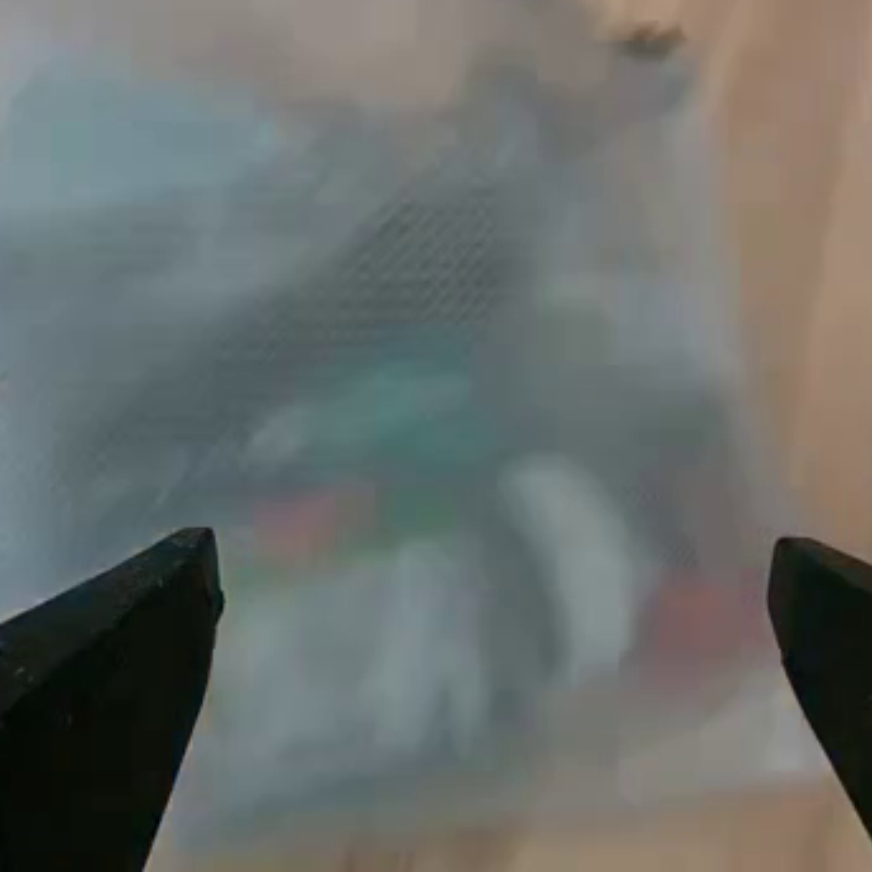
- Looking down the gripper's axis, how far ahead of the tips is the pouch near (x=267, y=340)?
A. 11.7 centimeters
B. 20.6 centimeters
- A
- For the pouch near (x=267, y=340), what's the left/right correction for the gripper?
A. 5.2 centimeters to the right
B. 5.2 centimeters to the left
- B
